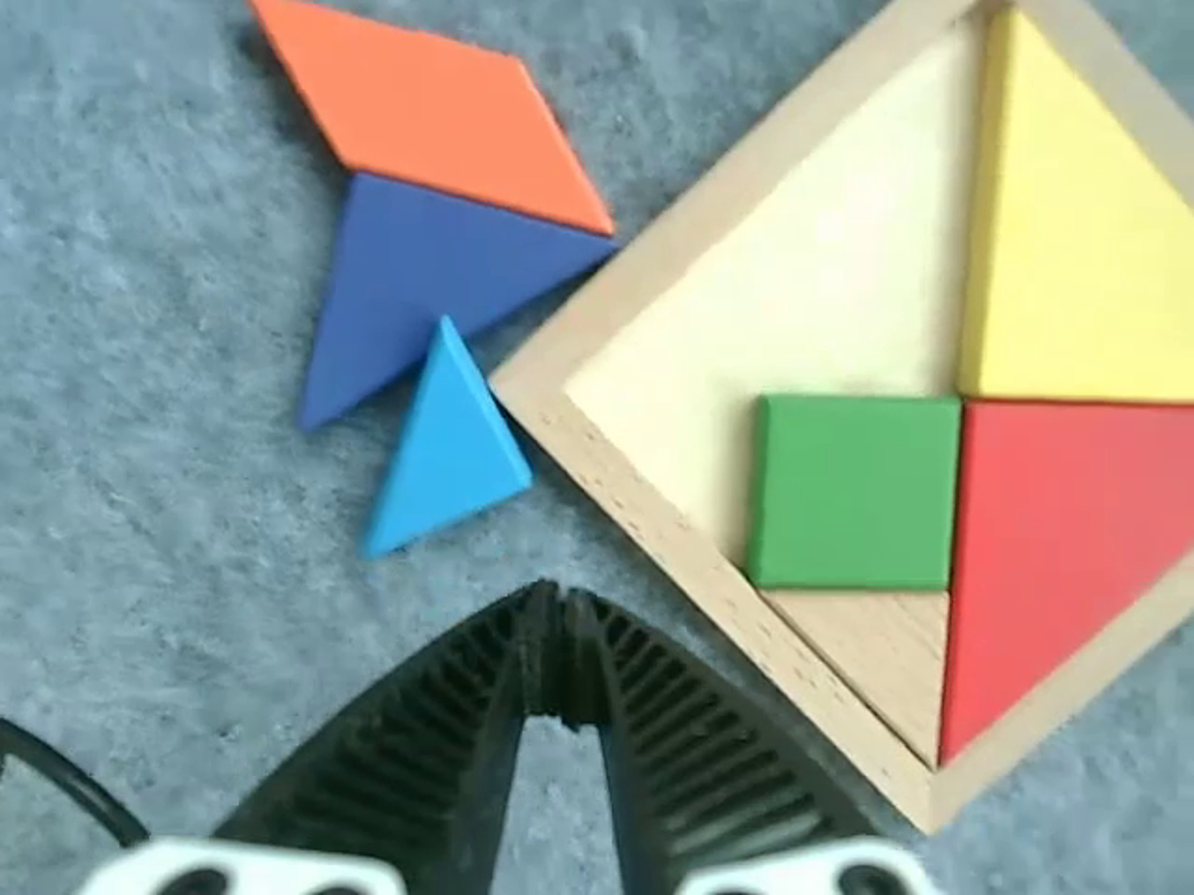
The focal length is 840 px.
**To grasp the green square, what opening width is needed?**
approximately 1.4 inches

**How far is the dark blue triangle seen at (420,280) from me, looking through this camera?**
approximately 5.8 inches

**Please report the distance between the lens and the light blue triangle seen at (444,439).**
approximately 5.9 inches

